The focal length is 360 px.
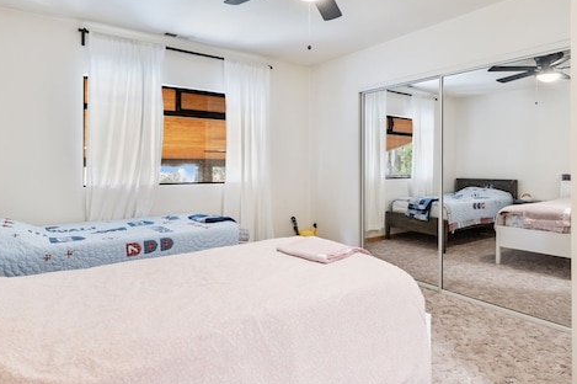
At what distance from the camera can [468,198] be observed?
11.4ft

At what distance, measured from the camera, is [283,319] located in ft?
4.49

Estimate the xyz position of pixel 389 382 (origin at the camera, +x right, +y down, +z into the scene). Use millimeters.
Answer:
(440, 820, 1608)

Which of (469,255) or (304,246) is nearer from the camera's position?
(304,246)

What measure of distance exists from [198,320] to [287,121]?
12.7 feet

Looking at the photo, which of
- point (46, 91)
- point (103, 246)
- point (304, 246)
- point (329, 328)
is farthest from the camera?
point (46, 91)

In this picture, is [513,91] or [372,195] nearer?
[513,91]

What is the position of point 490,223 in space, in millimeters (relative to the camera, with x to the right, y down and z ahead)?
(1900, 288, 3344)

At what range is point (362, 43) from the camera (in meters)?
3.98

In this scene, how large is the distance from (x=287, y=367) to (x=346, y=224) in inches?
132

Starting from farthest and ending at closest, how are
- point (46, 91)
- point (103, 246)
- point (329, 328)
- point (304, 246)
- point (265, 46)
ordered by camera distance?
point (265, 46) > point (46, 91) > point (103, 246) > point (304, 246) > point (329, 328)

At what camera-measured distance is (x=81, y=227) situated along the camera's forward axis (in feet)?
10.8

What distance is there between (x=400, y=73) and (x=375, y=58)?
1.41 feet

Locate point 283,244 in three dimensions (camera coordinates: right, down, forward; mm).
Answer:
(-29, 328, 2326)

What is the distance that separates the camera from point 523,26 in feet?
9.06

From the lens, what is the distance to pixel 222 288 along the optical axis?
159cm

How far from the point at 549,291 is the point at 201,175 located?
3.58m

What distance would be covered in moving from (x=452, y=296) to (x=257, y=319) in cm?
274

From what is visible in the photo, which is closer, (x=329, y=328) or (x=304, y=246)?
(x=329, y=328)

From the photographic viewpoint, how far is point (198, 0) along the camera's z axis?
9.57 feet

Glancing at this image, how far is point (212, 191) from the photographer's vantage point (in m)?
4.34

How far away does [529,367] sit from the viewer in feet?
7.23

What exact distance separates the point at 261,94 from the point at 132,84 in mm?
1511
